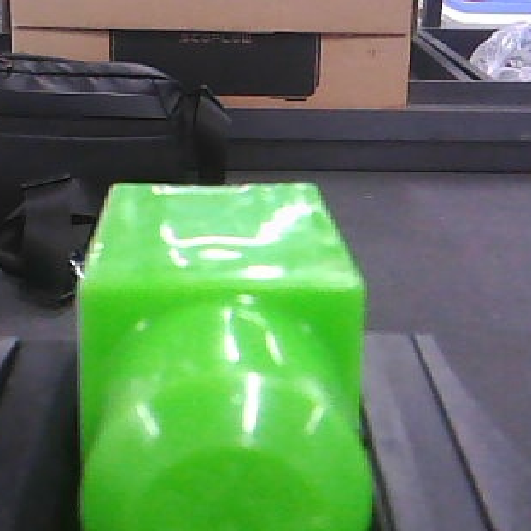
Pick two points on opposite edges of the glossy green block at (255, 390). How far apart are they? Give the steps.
Real span ≈ 2.9 cm
Endpoints: (80, 392), (361, 389)
Span in the image = sqrt((361 - 80)^2 + (392 - 389)^2) = 281 px
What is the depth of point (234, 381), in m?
0.08
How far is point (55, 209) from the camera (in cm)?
69.5
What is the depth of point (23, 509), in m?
0.08
